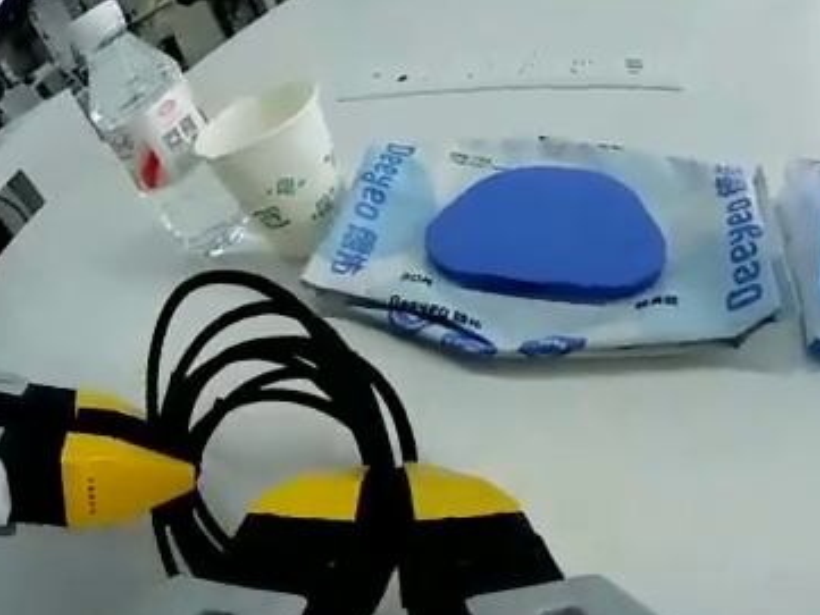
1. If this photo were rotated 90 degrees clockwise, would the cup end up above or below the bottle at 139,103?
below
2. A graduated filter darkens the photo progressively toward its top edge. Which of the bottle at 139,103 or the blue pad package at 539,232 gets darkened more?
the bottle
3. Which side of centre would the cup appear on in a copy of this photo wrongly mirrored left-to-right once, left or right?
right
4. Would the blue pad package survive a crop that discards the right half of the image?
no
5. Seen from the camera, does reaching the bottle at 139,103 from its right put the hand between the blue pad package and the bottle at 139,103?
yes
